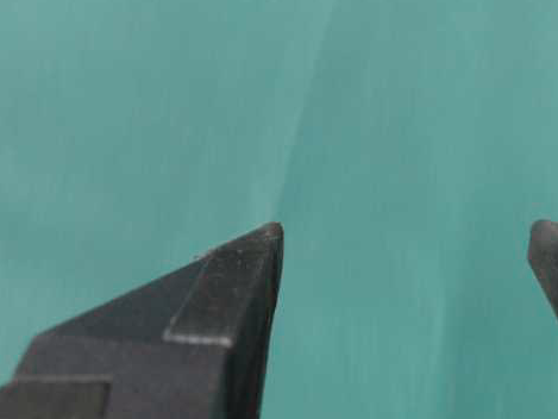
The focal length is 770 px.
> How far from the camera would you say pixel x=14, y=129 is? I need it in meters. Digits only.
0.272
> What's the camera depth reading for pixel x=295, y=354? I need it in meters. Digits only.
0.260
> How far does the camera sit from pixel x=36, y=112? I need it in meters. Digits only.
0.275
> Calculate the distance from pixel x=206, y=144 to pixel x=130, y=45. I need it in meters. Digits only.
0.048
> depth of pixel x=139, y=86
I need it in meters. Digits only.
0.283
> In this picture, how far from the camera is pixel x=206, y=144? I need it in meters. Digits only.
0.279
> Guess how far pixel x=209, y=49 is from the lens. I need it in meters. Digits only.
0.290
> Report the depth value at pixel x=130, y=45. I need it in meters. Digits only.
0.287
